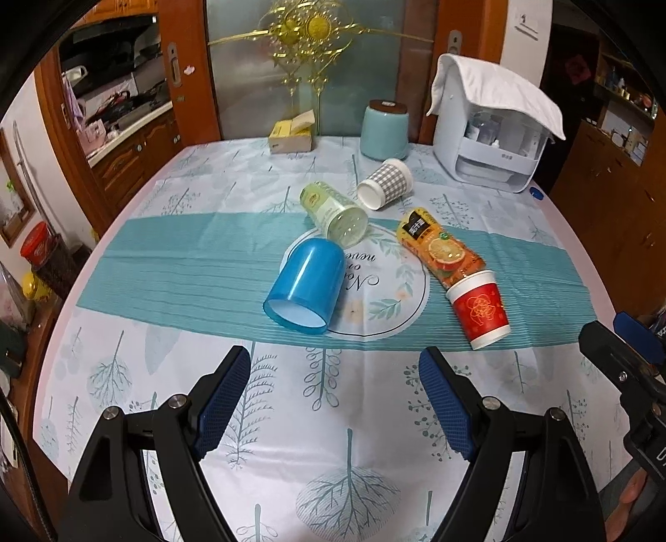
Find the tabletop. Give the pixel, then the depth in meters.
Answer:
[333,459], 0.204 meters

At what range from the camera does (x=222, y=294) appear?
0.314m

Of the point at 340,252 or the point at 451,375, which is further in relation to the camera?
the point at 340,252

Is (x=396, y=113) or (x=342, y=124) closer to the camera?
(x=396, y=113)

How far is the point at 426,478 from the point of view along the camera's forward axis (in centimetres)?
18.8

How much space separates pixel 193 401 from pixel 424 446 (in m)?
0.233

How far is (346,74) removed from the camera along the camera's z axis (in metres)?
0.516

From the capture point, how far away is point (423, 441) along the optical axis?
21.2cm

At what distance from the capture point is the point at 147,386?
0.230 metres

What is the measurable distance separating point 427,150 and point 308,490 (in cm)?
76.4

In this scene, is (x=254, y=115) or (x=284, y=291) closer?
(x=284, y=291)

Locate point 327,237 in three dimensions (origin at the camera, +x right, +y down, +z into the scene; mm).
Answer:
(-5, -60, 335)

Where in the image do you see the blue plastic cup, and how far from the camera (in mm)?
(306,288), 254 mm

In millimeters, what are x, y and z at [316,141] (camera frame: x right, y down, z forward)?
(-38, -374, 606)

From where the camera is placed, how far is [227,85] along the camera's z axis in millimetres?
517

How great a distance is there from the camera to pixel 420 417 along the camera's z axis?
0.750 feet

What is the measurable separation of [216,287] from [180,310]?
5.9cm

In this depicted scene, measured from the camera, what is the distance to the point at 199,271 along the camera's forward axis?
33.6 cm

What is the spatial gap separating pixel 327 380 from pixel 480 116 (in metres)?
0.562
